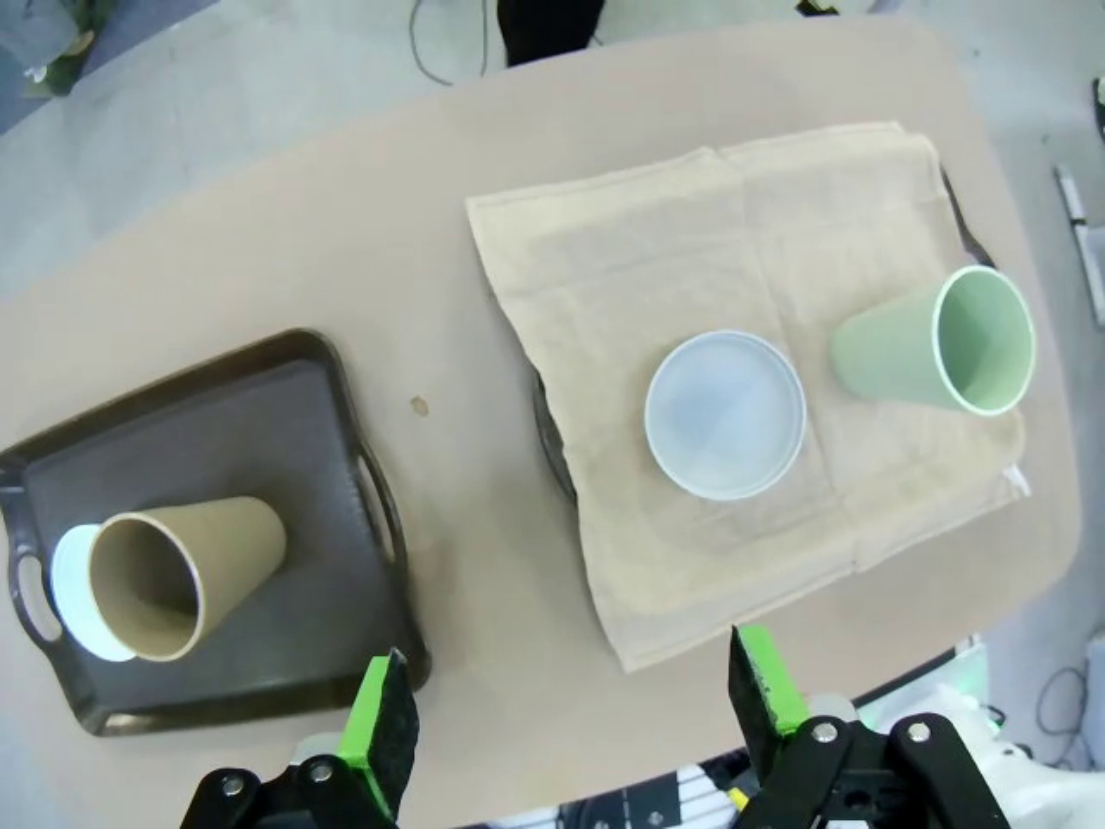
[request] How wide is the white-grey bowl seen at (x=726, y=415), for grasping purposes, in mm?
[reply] approximately 118 mm
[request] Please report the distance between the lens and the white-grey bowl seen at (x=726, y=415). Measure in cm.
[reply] approximately 44.0 cm
